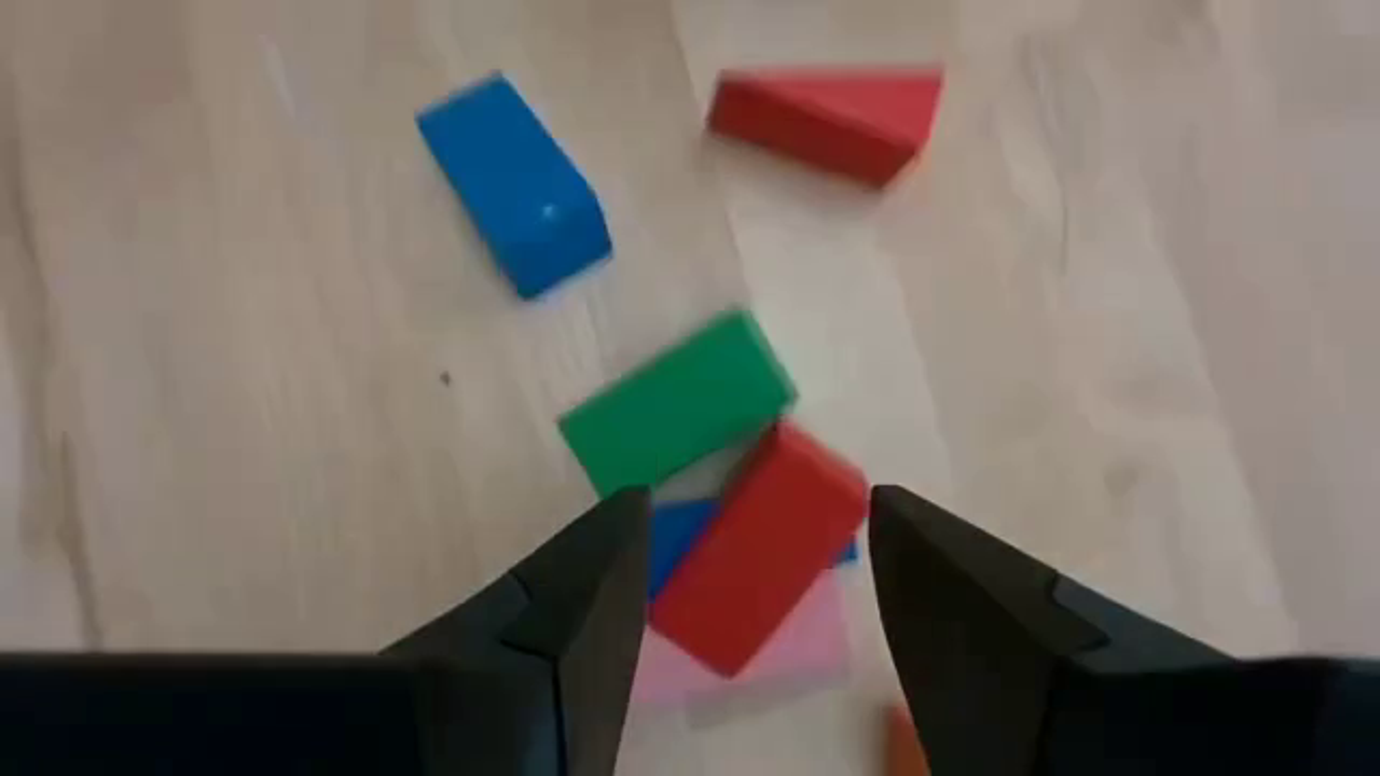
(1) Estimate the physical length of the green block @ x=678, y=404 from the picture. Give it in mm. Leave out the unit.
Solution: 61
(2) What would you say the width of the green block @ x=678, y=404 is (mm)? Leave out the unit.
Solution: 30
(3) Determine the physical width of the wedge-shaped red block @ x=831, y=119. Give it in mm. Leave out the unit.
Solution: 30
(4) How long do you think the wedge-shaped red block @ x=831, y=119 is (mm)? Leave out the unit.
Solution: 65
